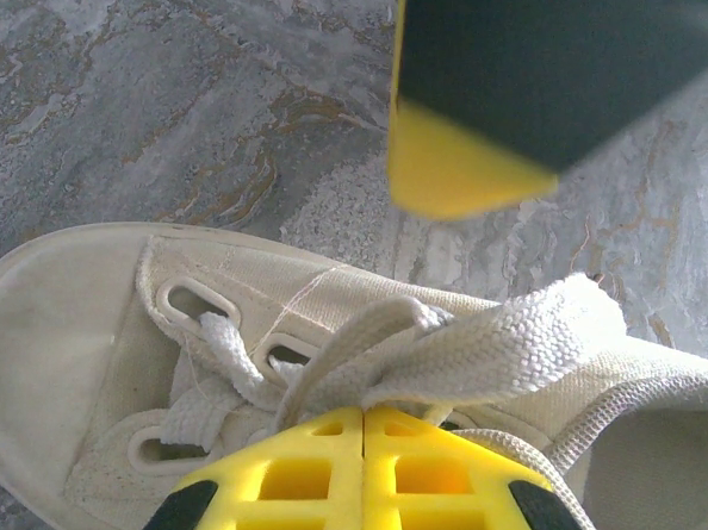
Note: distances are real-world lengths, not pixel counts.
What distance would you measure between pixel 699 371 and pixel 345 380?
81 mm

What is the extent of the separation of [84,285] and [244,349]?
4.7 cm

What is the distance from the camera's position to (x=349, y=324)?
0.309 ft

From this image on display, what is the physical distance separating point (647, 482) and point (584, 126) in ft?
0.282

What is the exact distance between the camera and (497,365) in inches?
3.06

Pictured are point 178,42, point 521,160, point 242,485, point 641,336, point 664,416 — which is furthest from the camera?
point 178,42

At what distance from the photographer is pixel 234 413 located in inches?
4.23

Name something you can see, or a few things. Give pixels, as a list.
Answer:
- flat pale lace (494, 349)

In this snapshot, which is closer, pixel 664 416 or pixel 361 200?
pixel 664 416

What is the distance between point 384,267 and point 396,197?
0.071 meters

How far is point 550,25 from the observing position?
7.1cm

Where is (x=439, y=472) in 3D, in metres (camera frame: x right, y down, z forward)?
(0.013, 0.032, 0.071)

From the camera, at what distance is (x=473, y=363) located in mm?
79

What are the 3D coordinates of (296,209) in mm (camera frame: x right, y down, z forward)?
(-23, -23, 189)

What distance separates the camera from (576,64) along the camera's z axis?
0.075 m

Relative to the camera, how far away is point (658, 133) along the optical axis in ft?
0.697

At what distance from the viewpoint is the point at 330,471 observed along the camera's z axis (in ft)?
0.227

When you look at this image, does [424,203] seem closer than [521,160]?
No
